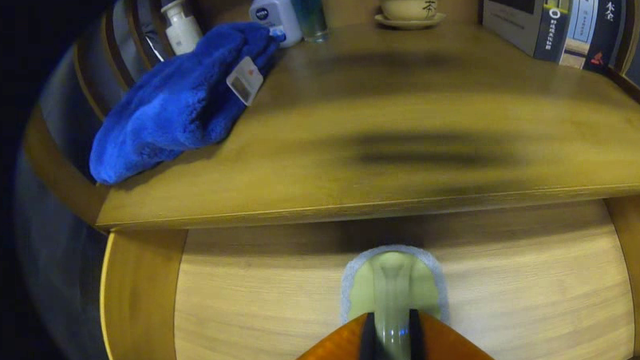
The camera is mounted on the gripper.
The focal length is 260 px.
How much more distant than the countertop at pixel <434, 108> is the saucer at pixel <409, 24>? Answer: Roughly 114 millimetres.
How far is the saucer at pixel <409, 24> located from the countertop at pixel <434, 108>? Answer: Roughly 211 millimetres.
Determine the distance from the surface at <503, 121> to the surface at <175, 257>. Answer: Roughly 361 millimetres.
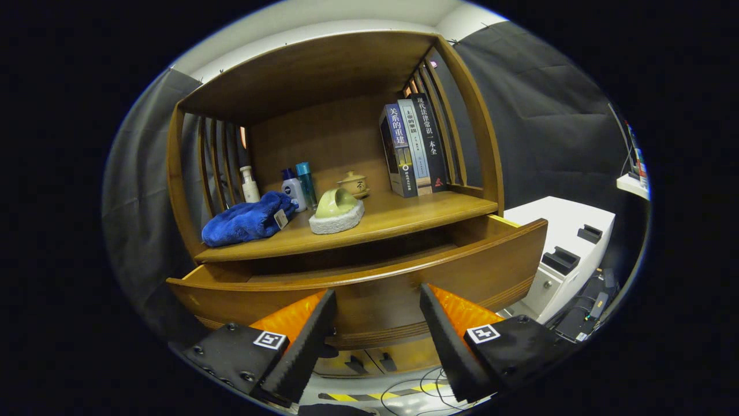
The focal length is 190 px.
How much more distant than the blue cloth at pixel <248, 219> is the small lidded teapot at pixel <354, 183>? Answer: Roughly 217 millimetres.
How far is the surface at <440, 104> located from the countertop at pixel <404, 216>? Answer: Roughly 297 millimetres.
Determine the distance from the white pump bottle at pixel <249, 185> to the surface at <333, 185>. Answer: Roughly 268 millimetres.
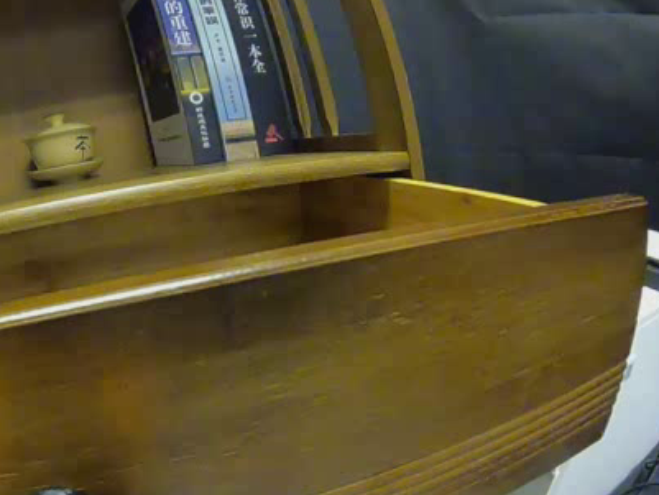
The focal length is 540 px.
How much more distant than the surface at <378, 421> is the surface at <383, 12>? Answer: Roughly 212 millimetres.
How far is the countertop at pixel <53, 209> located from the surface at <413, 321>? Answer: Roughly 221 millimetres.
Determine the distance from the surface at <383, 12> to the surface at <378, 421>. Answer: Roughly 344 millimetres.
